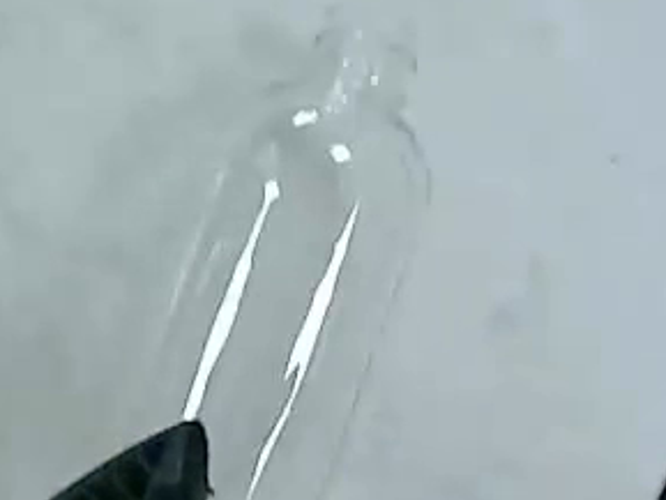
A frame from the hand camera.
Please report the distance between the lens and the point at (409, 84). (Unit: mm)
249 millimeters
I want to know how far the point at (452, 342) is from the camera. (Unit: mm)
247 millimeters
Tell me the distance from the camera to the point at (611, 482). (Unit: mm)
254 millimeters
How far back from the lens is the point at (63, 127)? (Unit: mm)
228 millimeters
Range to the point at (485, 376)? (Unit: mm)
248 millimeters
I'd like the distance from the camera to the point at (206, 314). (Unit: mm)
231 millimeters
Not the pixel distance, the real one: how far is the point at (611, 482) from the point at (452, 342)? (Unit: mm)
54 millimeters
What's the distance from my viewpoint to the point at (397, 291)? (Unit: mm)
244 millimeters
